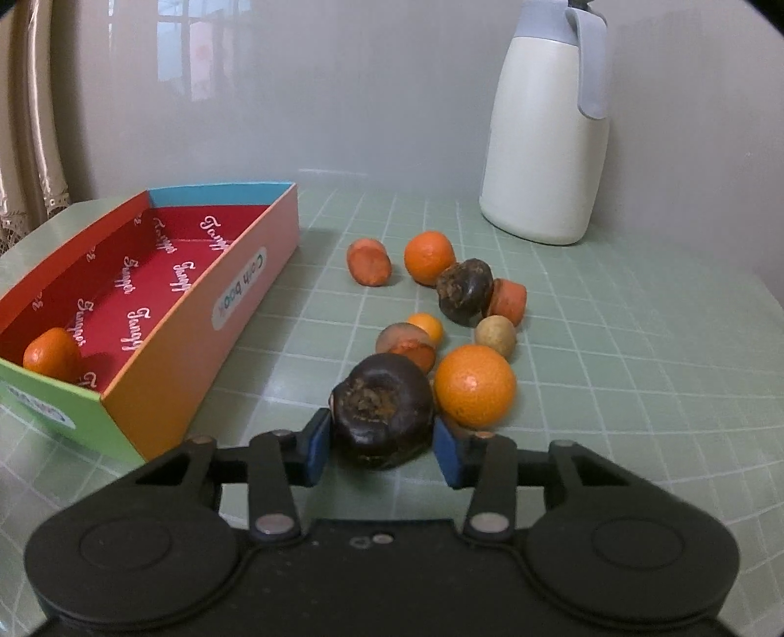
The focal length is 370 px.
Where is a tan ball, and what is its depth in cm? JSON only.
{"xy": [495, 336], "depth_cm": 19.3}
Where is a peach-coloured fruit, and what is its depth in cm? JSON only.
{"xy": [406, 343], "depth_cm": 17.6}
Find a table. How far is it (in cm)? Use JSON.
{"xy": [612, 392], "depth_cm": 18.8}
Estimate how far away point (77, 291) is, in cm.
21.7
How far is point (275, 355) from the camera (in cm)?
20.5
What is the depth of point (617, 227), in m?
0.42
